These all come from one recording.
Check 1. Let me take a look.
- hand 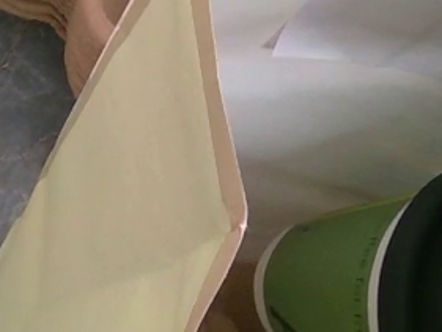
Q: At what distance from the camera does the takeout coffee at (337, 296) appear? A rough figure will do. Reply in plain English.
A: The distance from the camera to the takeout coffee at (337, 296) is 20 cm.
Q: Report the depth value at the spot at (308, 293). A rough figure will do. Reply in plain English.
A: From the viewpoint of this photo, the spot at (308, 293) is 23 cm away.
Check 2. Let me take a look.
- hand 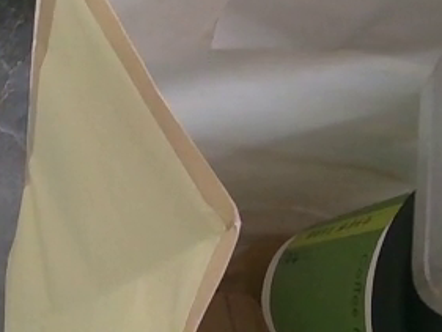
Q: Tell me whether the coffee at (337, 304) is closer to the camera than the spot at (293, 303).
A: Yep.
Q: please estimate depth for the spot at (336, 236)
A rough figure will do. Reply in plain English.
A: The spot at (336, 236) sits 21 cm from the camera.
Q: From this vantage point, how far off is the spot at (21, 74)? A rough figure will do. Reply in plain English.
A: The range from the camera to the spot at (21, 74) is 35 cm.
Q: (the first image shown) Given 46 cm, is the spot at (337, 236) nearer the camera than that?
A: Yep.
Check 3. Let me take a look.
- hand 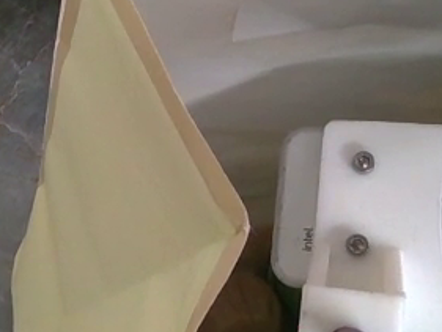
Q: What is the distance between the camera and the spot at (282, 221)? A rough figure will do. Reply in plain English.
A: The spot at (282, 221) appears at a camera distance of 15 cm.
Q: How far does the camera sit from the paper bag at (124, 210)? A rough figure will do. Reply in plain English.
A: The image puts the paper bag at (124, 210) at a depth of 11 cm.
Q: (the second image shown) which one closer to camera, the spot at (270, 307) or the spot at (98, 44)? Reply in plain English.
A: Between the spot at (270, 307) and the spot at (98, 44), the one more in the foreground is the spot at (98, 44).
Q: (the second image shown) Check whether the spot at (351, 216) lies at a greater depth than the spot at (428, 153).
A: Yep.
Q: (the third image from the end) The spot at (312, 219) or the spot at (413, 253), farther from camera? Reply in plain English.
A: Out of the spot at (312, 219) and the spot at (413, 253), the one further from the camera is the spot at (312, 219).
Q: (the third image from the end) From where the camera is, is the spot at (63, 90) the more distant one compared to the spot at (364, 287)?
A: Yep.
